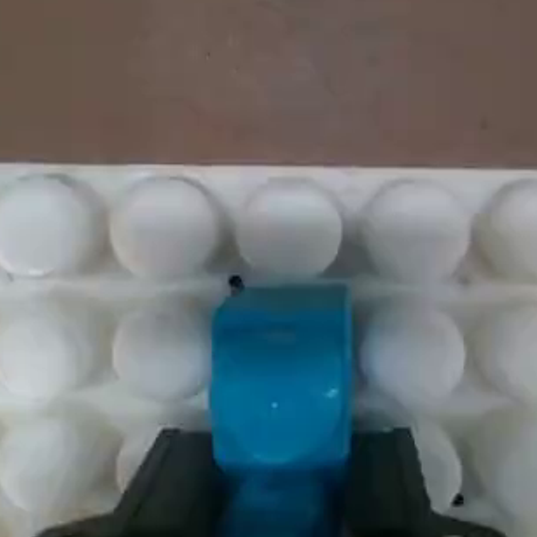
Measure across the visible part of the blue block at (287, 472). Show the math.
Real size: about 2.3 cm
Opposite edges: (223, 472), (345, 472)
Size in the image = 345 - 223 = 122 px
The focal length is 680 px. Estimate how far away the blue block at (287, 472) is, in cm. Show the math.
Depth = focal length * real size / size in the image = 680 * 2.3 / 122 = 12.8 cm
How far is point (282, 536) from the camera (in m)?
0.124
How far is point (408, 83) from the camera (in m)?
0.200
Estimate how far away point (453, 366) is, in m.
0.171
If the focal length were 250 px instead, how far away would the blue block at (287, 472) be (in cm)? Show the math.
Depth = focal length * real size / size in the image = 250 * 2.3 / 122 = 4.7 cm
